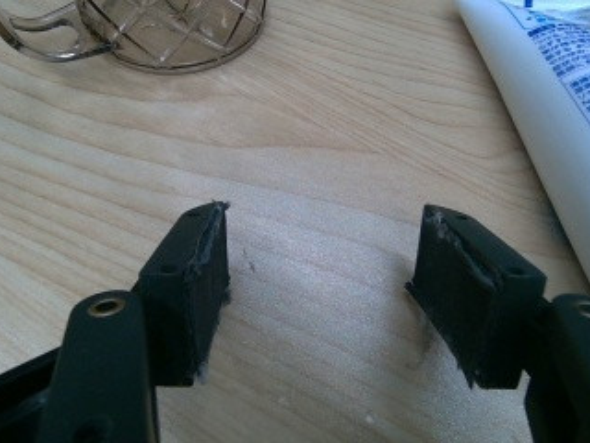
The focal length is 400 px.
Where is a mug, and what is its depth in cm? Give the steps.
Pixel: (165, 35)
Edge pixels: (2, 36), (257, 36)
Size in pixels = 257 - 2 = 255 px
Real size ≈ 8.3 cm
Depth = focal length × real size / size in pixels = 400 × 8.3 / 255 = 13.0 cm
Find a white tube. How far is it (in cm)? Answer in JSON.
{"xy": [589, 83], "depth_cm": 10.4}
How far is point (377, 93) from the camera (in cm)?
14.4
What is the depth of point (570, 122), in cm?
10.4
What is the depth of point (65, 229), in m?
0.115
